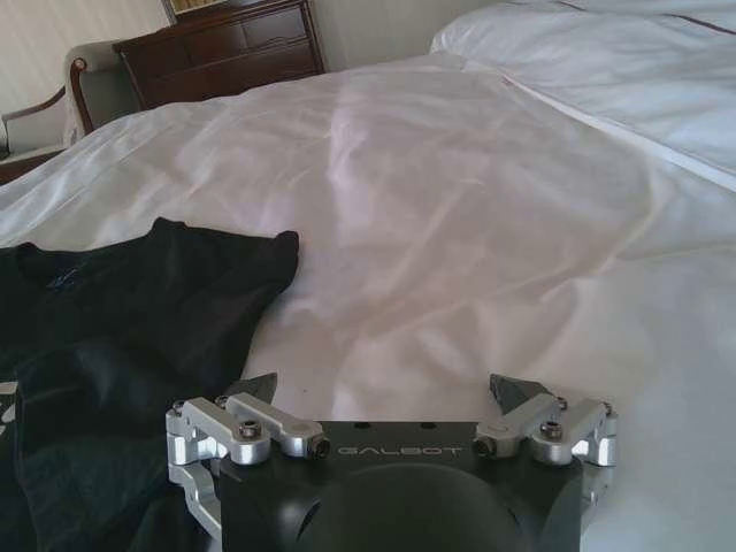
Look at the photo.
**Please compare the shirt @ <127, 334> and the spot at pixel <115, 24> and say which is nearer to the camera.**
the shirt @ <127, 334>

